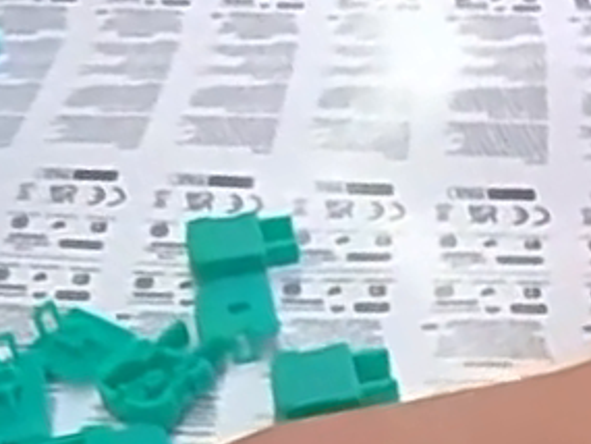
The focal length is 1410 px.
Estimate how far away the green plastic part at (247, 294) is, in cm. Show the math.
Endpoints: (241, 214), (241, 358)
True size ≈ 3.3 cm
Size in the image = 358 - 214 = 144 px
Distance from the camera = focal length * true size / size in the image = 1410 * 3.3 / 144 = 32.3 cm
